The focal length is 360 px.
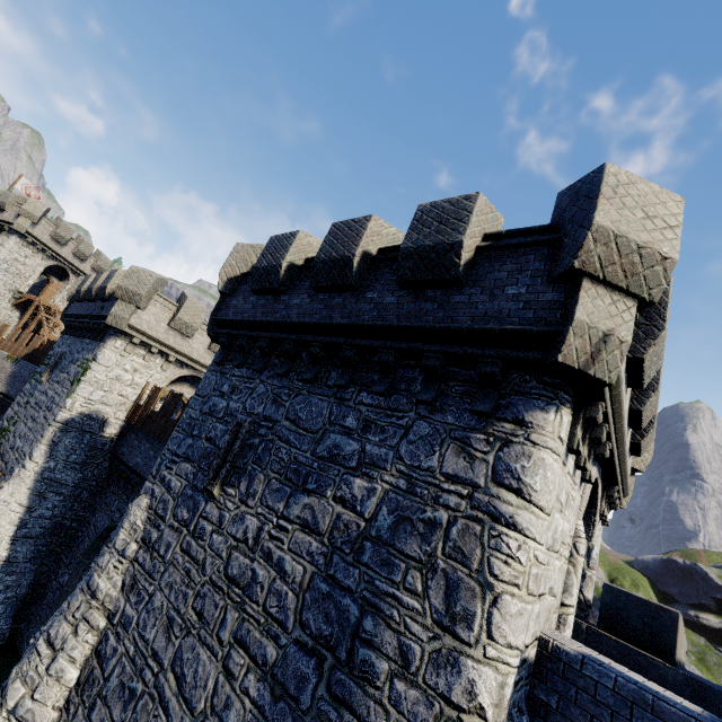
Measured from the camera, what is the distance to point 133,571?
27.9 feet

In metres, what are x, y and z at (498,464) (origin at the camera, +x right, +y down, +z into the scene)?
(1.98, 1.49, 5.21)

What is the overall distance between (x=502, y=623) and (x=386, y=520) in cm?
199

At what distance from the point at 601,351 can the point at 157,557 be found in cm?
981

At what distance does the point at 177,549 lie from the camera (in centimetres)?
804

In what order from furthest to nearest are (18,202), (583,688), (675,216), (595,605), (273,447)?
(595,605) > (18,202) > (273,447) > (675,216) > (583,688)

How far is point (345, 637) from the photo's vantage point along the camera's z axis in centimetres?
523

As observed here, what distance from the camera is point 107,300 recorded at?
19172 millimetres

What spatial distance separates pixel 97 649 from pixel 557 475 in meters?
10.2

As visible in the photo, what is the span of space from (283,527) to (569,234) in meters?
6.96

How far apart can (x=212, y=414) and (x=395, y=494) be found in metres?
6.09

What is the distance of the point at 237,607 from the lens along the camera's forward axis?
648cm

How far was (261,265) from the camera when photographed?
399 inches

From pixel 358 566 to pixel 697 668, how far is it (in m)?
66.0

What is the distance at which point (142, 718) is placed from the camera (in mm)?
6477

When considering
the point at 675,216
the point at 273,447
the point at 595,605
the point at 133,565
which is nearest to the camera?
the point at 675,216

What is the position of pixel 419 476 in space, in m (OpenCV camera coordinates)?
(0.93, 1.85, 5.77)

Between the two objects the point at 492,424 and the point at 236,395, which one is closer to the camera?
the point at 492,424

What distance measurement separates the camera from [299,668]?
5.39m

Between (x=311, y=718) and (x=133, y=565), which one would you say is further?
(x=133, y=565)

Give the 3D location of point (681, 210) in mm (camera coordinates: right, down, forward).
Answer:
(4737, -2223, 5328)

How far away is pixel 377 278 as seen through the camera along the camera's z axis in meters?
7.90
